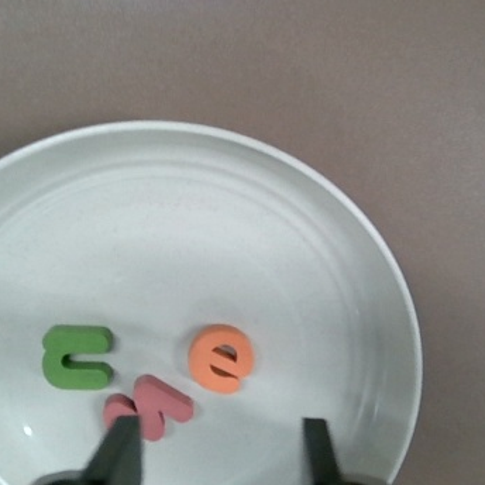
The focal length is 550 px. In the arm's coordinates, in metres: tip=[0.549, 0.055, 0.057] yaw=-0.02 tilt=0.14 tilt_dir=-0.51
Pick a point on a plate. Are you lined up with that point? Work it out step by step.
Plate: at (148, 230)
Where the gripper would land: (214, 377)
Gap right in the image ~ -0.022 m
Gap up in the image ~ 0.060 m
Image right, in the arm's axes = (cos(yaw), sin(yaw)) = (cos(-0.02), sin(-0.02)) = (1.000, -0.020)
Image up, in the arm's axes = (-sin(yaw), cos(yaw)) = (0.020, 1.000)
Move = gap right * image right + gap up * image up = -0.022 * (1.000, -0.020) + 0.060 * (0.020, 1.000) = (-0.021, 0.060) m
Goal = tip + move = (0.549, 0.055) + (-0.021, 0.060) = (0.528, 0.115) m
Length of the move = sqrt((-0.021)**2 + 0.060**2) = 0.064 m
Lined up (within 0.02 m)? 0.064 >= 0.02, so no
